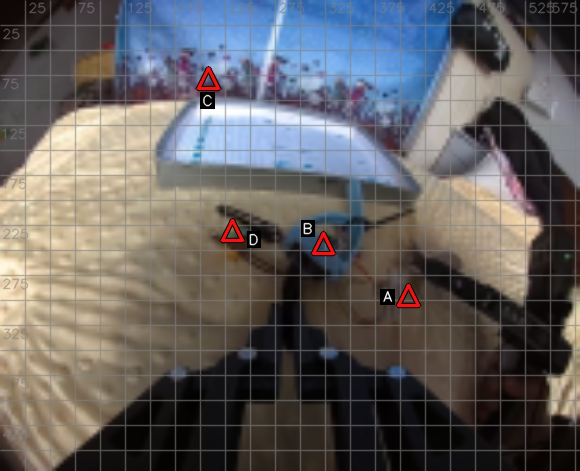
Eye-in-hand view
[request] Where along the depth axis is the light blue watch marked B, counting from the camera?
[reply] about 0.166 m
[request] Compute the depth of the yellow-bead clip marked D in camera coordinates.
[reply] about 0.164 m
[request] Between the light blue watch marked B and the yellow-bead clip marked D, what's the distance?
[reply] about 0.069 m
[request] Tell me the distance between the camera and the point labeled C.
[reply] about 0.669 m
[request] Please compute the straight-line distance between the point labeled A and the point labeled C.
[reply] about 0.999 m
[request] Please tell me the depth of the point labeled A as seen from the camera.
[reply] about 0.190 m
